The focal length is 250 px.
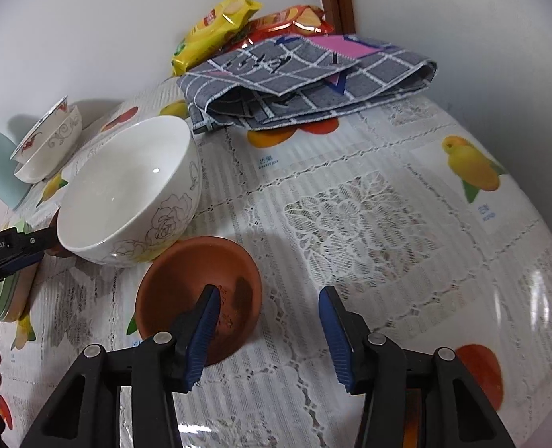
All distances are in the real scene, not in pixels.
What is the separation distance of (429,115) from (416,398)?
23.4 cm

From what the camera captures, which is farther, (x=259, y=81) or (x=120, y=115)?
(x=120, y=115)

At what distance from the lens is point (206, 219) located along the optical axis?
17.5 cm

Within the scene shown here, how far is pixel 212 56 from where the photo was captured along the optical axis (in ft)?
1.10

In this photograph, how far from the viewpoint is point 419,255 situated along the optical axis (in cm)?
12.3

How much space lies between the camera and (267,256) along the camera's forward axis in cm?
14.8

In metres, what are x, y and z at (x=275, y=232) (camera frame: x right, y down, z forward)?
(0.000, 0.005, 0.157)

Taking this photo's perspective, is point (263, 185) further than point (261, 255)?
Yes

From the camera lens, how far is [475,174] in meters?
0.14

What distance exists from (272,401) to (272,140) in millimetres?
195

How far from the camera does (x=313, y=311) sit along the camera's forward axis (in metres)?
0.12

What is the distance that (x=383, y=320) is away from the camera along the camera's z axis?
0.11 metres

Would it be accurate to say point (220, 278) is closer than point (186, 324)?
No

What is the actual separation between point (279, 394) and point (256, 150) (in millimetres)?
181

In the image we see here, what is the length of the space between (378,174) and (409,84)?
0.416ft

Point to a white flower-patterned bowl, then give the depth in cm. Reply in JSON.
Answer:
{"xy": [130, 189], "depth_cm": 18.8}

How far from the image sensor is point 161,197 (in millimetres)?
117

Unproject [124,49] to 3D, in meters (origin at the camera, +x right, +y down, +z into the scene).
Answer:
(-0.312, -0.370, 0.341)
